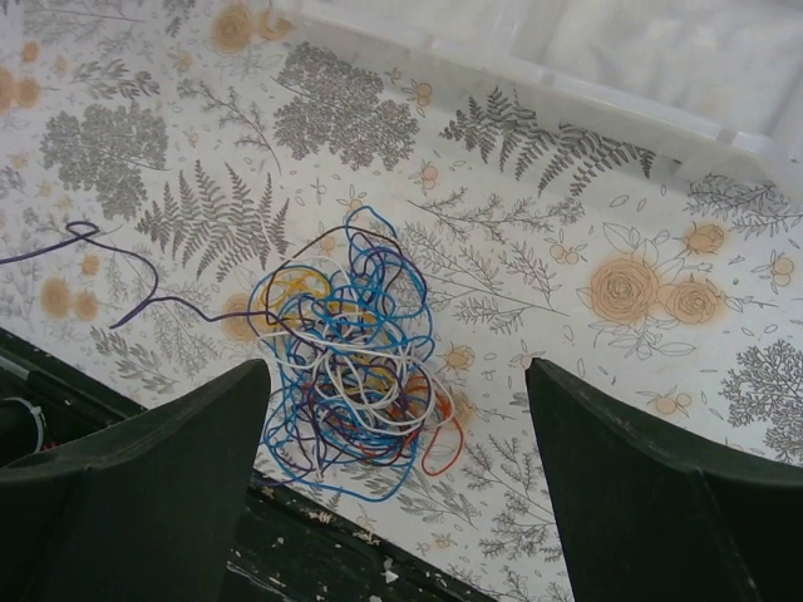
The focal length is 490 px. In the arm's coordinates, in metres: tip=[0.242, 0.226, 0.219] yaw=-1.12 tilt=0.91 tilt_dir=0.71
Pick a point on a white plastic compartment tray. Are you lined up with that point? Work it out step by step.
White plastic compartment tray: pixel (508, 40)
Spot straight below the gripper: (496, 333)
Offset right in the picture ≈ 0.019 m
Offset up in the picture ≈ 0.159 m
Picture right, in the arm's axes = (cos(yaw), sin(yaw)) = (cos(-1.12), sin(-1.12)) = (0.436, -0.900)
Picture up, in the arm's axes = (-sin(yaw), cos(yaw)) = (0.900, 0.436)
Move = offset right · picture right + offset up · picture up = 0.019 · (0.436, -0.900) + 0.159 · (0.900, 0.436) = (0.151, 0.052) m
Target = tip + move = (0.242, 0.226) + (0.151, 0.052) = (0.393, 0.278) m
Length of the move = √(0.151² + 0.052²) = 0.160 m
Lined up (within 0.02 m)? 0.160 ≥ 0.02, so no
